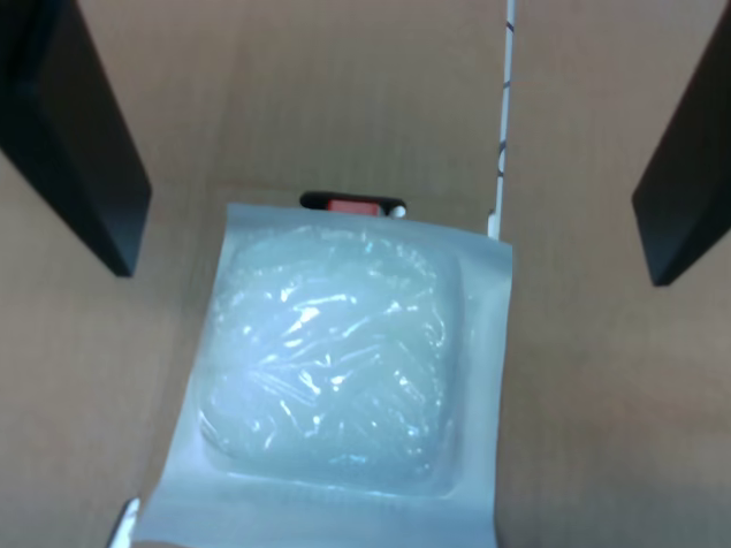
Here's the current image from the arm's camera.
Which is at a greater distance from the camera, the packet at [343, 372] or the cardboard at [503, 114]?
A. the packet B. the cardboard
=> B
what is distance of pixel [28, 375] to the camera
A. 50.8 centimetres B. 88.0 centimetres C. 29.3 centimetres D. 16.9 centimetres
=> D
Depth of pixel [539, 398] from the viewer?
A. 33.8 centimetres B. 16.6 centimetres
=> B
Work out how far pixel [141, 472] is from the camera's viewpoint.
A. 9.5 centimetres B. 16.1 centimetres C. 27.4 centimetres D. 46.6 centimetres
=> B
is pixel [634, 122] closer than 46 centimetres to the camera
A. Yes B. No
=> A
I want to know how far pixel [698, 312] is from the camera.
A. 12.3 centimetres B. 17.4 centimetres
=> B
